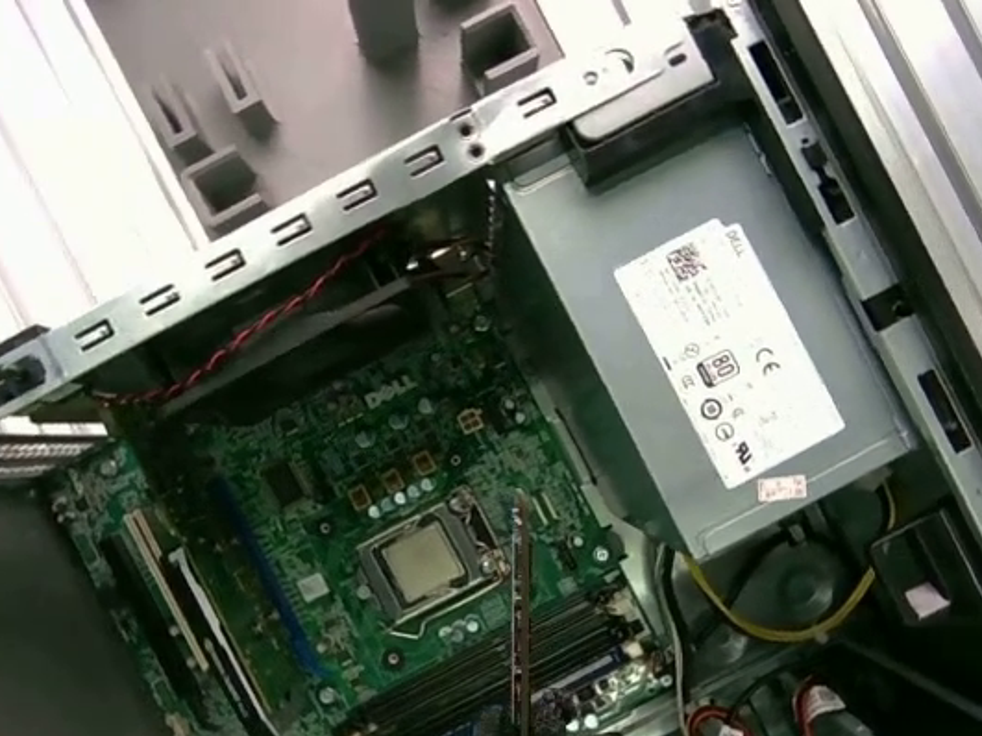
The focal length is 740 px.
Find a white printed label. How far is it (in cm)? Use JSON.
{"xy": [705, 304], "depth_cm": 23.0}
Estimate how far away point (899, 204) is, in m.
0.214
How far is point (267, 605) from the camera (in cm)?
35.0
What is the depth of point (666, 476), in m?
0.231
